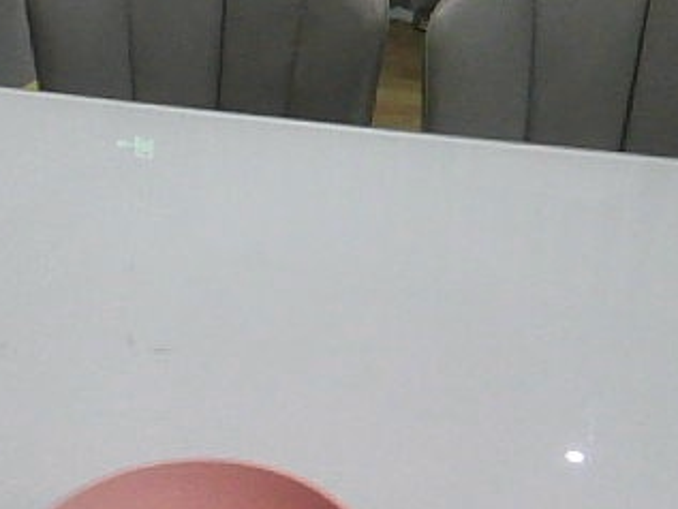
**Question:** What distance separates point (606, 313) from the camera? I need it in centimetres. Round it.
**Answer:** I'd estimate 65 centimetres.

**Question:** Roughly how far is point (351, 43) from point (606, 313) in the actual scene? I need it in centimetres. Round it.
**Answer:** Looks like 71 centimetres.

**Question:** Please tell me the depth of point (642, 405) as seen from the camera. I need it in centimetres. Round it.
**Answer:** Point (642, 405) sits about 57 centimetres away.

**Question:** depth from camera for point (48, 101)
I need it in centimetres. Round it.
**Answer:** Maybe 97 centimetres.

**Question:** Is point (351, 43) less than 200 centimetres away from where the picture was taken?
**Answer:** yep

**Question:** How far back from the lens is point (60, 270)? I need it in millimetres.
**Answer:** Roughly 676 millimetres.

